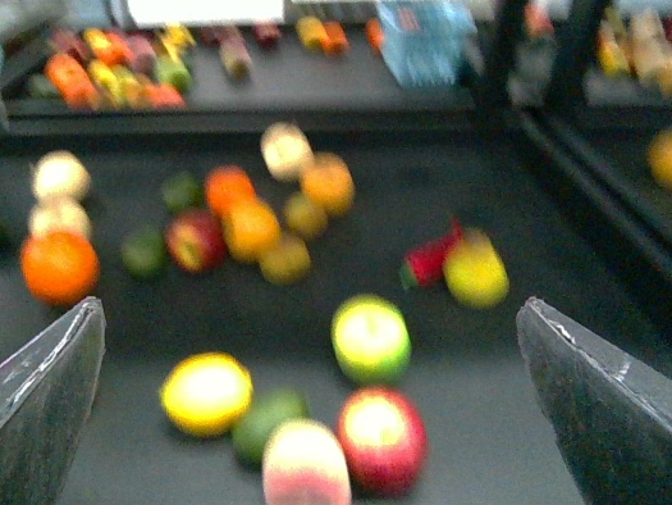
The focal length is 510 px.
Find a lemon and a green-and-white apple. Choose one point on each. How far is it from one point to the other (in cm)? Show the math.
Lemon: pixel (206, 392), depth ≈ 50.3 cm
Green-and-white apple: pixel (369, 331), depth ≈ 54.8 cm
Offset in the image plane ≈ 17.7 cm
Depth offset = 54.8 − 50.3 = 4.5 cm
Total distance = √(offset in the image plane² + depth offset²) = √(17.7² + 4.5²) = 18.3 cm
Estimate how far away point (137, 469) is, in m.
0.50
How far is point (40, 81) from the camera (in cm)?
127.9
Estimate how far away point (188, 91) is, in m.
1.35
